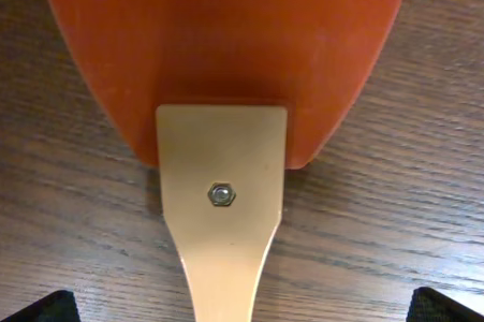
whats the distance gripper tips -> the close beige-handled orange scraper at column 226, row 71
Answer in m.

0.063 m

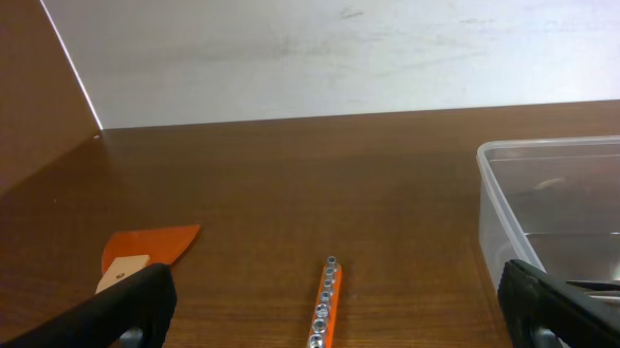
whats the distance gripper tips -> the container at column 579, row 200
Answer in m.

0.313 m

